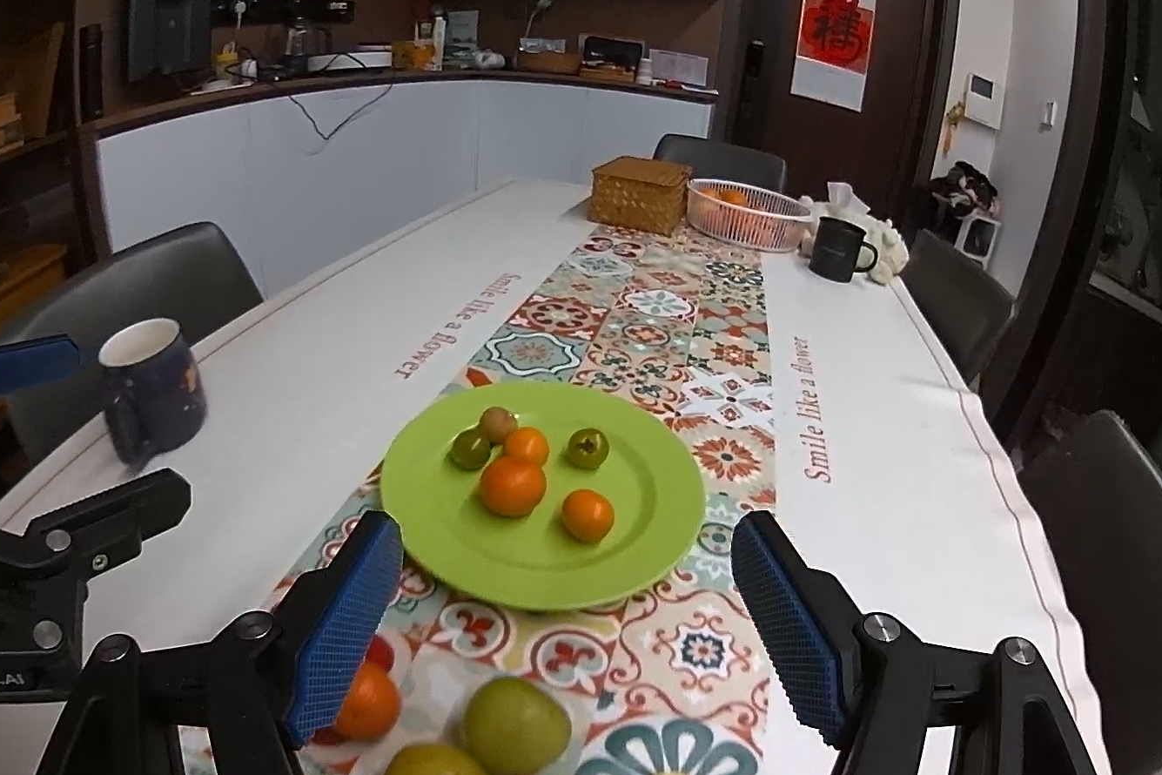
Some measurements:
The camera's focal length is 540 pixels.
1. Shove the orange at pixel column 513, row 487 toward the dark blue mug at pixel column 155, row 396: does it go left or right in this picture?
(A) left (B) right
(A)
2. To push the dark blue mug aside, should the gripper travel along the left or right part of the frame?
(A) right (B) left
(B)
3. A case fits the orange at pixel column 513, row 487 snugly. Would there be room to spare if the green plate at pixel column 527, row 562 were put in it instead?
(A) yes (B) no
(B)
